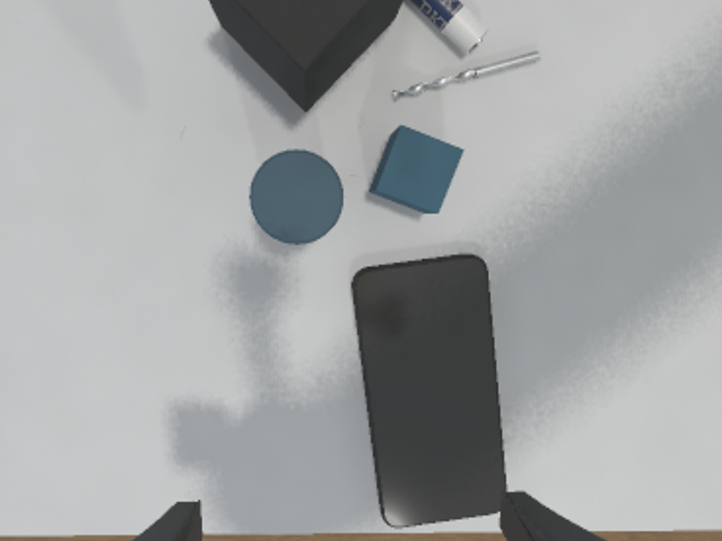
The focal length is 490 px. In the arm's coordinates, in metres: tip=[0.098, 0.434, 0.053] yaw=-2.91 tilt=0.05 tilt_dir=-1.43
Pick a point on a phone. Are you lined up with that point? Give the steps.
Phone: pixel (430, 389)
Spot straight below the gripper: (333, 374)
Gap right in the image: about 0.051 m
Gap up in the image: about -0.007 m
Image right, in the arm's axes = (cos(yaw), sin(yaw)) = (cos(-2.91), sin(-2.91)) = (-0.973, -0.230)
Image up, in the arm's axes = (-sin(yaw), cos(yaw)) = (0.230, -0.973)
Move = gap right * image right + gap up * image up = 0.051 * (-0.973, -0.230) + (-0.007) * (0.230, -0.973) = (-0.051, -0.005) m
New position = tip + move = (0.098, 0.434) + (-0.051, -0.005) = (0.047, 0.429) m
Length of the move = sqrt((-0.051)^2 + (-0.005)^2) = 0.051 m
Lined up (within 0.02 m)? 0.051 >= 0.02, so no
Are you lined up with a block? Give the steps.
Block: pixel (416, 169)
Spot straight below the gripper: (333, 374)
Gap right in the image: about 0.038 m
Gap up in the image: about 0.105 m
Image right, in the arm's axes = (cos(yaw), sin(yaw)) = (cos(-2.91), sin(-2.91)) = (-0.973, -0.230)
Image up, in the arm's axes = (-sin(yaw), cos(yaw)) = (0.230, -0.973)
Move = gap right * image right + gap up * image up = 0.038 * (-0.973, -0.230) + 0.105 * (0.230, -0.973) = (-0.013, -0.111) m
New position = tip + move = (0.098, 0.434) + (-0.013, -0.111) = (0.085, 0.323) m
Length of the move = sqrt((-0.013)^2 + (-0.111)^2) = 0.112 m
Lined up (within 0.02 m)? 0.112 >= 0.02, so no
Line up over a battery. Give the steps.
Battery: pixel (444, 10)
Spot straight below the gripper: (333, 374)
Gap right in the image: about 0.053 m
Gap up in the image: about 0.179 m
Image right, in the arm's axes = (cos(yaw), sin(yaw)) = (cos(-2.91), sin(-2.91)) = (-0.973, -0.230)
Image up, in the arm's axes = (-sin(yaw), cos(yaw)) = (0.230, -0.973)
Move = gap right * image right + gap up * image up = 0.053 * (-0.973, -0.230) + 0.179 * (0.230, -0.973) = (-0.010, -0.186) m
New position = tip + move = (0.098, 0.434) + (-0.010, -0.186) = (0.088, 0.248) m
Length of the move = sqrt((-0.010)^2 + (-0.186)^2) = 0.186 m
Lined up before moving (within 0.02 m)? 0.186 >= 0.02, so no
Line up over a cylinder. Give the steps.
Cylinder: pixel (297, 196)
Spot straight below the gripper: (333, 374)
Gap right in the image: about -0.015 m
Gap up in the image: about 0.093 m
Image right, in the arm's axes = (cos(yaw), sin(yaw)) = (cos(-2.91), sin(-2.91)) = (-0.973, -0.230)
Image up, in the arm's axes = (-sin(yaw), cos(yaw)) = (0.230, -0.973)
Move = gap right * image right + gap up * image up = -0.015 * (-0.973, -0.230) + 0.093 * (0.230, -0.973) = (0.036, -0.087) m
New position = tip + move = (0.098, 0.434) + (0.036, -0.087) = (0.134, 0.347) m
Length of the move = sqrt(0.036^2 + (-0.087)^2) = 0.094 m
Lined up before moving (within 0.02 m)? 0.094 >= 0.02, so no
